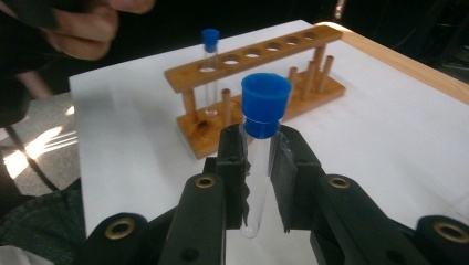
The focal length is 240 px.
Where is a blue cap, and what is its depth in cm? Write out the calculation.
Position in the image: (264, 104)
Opposite edges: (266, 73), (266, 138)
Apparent span = 138 - 73 = 65 px
Real span ≈ 1.9 cm
Distance from the camera = focal length * real span / apparent span = 240 * 1.9 / 65 = 7.0 cm
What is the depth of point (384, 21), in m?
1.280
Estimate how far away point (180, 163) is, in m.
0.277
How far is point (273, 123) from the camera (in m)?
0.070
